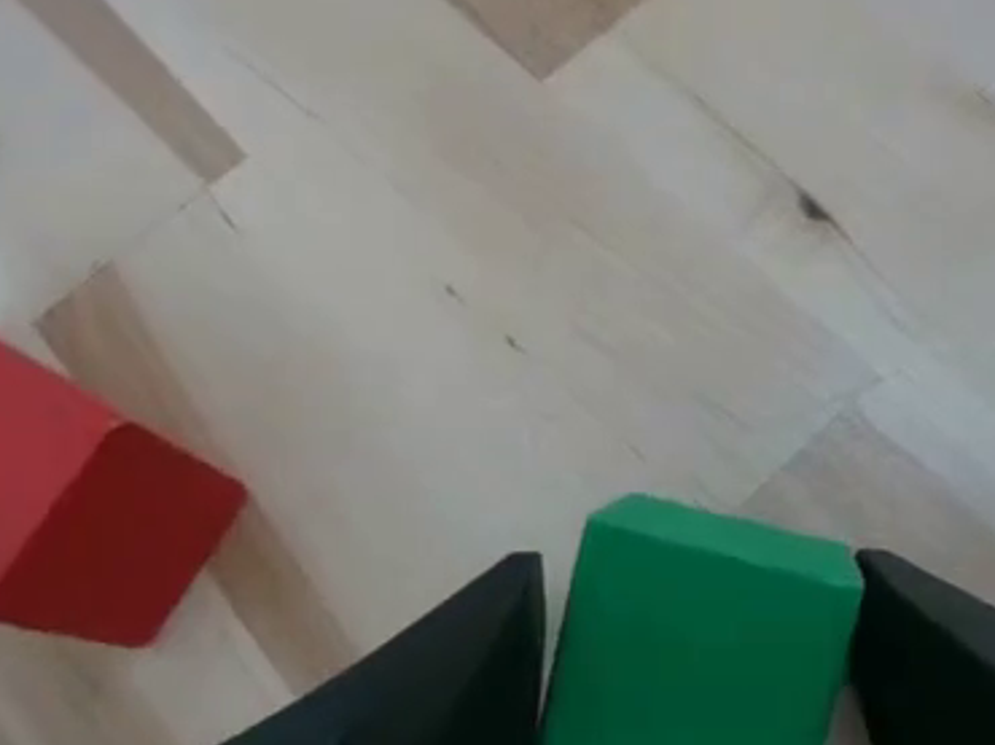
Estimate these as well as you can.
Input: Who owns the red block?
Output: Can't tell from the photo
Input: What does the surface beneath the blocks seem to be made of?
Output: Wood
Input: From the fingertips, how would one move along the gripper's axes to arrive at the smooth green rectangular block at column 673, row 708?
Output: You'd move 5 mm to the left, 0 mm down and 23 mm back.
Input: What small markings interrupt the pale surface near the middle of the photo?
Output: Small dark flecks
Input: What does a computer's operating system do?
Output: It manages the computer's hardware and lets other programs run.
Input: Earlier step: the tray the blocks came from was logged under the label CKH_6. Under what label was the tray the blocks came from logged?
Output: The tray was logged under the label CKH_6.
